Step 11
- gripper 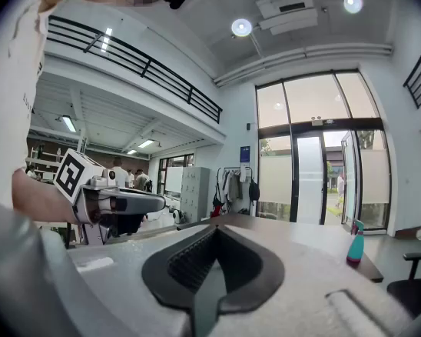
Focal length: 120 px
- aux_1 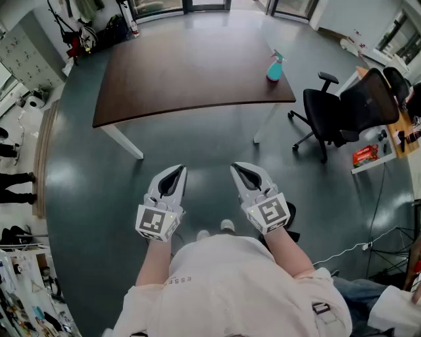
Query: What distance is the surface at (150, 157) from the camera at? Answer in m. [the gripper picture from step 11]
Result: 6.36
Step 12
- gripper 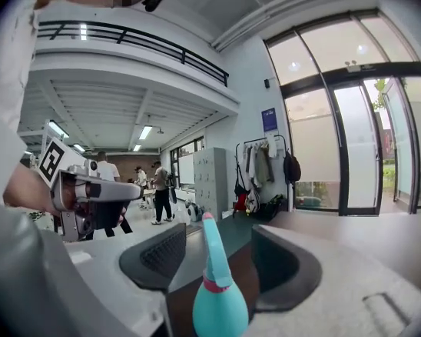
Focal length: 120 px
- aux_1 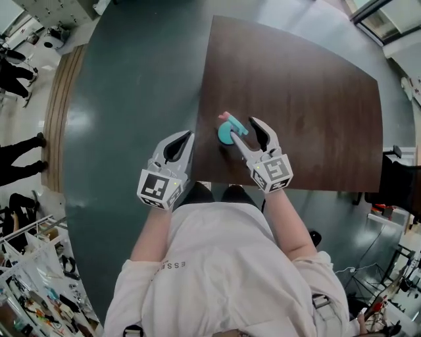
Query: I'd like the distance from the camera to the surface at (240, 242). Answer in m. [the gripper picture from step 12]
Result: 1.38
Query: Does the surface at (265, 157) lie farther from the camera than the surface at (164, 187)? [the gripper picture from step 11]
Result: no
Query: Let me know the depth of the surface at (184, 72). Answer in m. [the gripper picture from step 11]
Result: 2.65
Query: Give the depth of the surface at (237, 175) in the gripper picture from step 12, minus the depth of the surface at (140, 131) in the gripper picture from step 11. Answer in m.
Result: -0.87
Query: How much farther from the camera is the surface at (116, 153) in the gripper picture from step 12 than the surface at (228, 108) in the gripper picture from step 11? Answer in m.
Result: 0.98
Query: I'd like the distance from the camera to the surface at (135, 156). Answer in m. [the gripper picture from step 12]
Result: 5.20
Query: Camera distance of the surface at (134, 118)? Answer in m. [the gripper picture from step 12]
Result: 2.74
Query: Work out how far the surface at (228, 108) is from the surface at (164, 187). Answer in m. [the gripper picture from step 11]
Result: 4.92
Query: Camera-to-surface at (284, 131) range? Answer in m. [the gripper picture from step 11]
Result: 2.65
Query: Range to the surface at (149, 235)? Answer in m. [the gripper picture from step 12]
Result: 2.03
